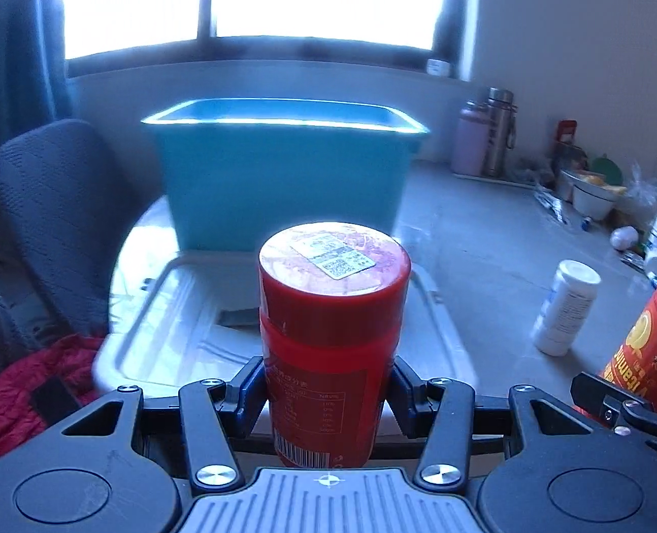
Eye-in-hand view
### How far away does the spot at (277, 15) sit from the point where this was shot?
~93.5 centimeters

### In this image, which is closer: the spot at (287, 151) or the spot at (42, 132)?
the spot at (287, 151)

### Which has the larger distance to the camera, the spot at (551, 333) or the spot at (335, 372)?
the spot at (551, 333)

